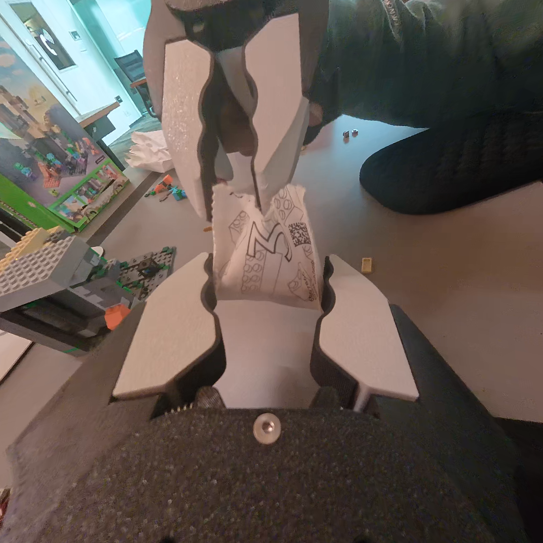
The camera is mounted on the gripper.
From the camera, how far is the spot at <63, 6>?
about 400.8 centimeters

What's the as-the-crow-flies distance from the spot at <454, 103> to the spot at <5, 411>?
about 55.5 centimeters

How far do you reckon the spot at <532, 265> is from the spot at <63, 6>?
about 716.1 centimeters

depth of the spot at <454, 298>
about 16.4 centimeters

